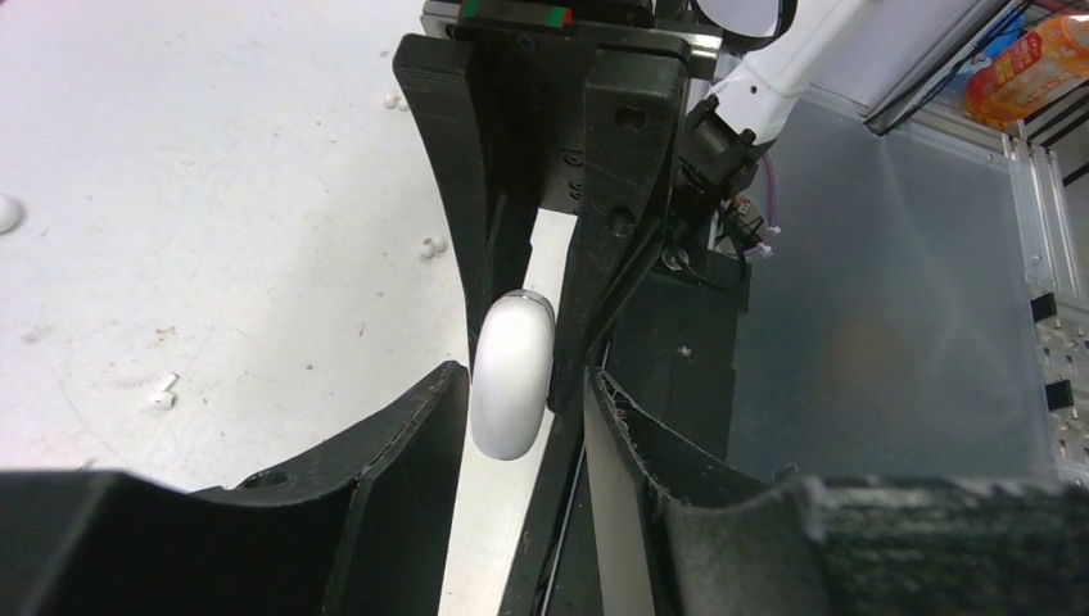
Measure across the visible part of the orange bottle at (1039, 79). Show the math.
True span ≈ 9.9 cm
Endpoints: (1015, 44), (1052, 99)
Apparent span = √((1052 - 1015)² + (99 - 44)²) = 66 px
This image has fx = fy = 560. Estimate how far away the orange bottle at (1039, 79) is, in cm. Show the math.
Distance = focal length × true span / apparent span = 560 × 9.9 / 66 = 84.0 cm
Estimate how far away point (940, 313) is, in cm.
65.9
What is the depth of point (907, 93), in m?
0.72
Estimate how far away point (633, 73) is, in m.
0.13
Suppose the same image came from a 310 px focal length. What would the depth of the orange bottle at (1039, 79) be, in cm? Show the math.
Distance = focal length × true span / apparent span = 310 × 9.9 / 66 = 46.5 cm
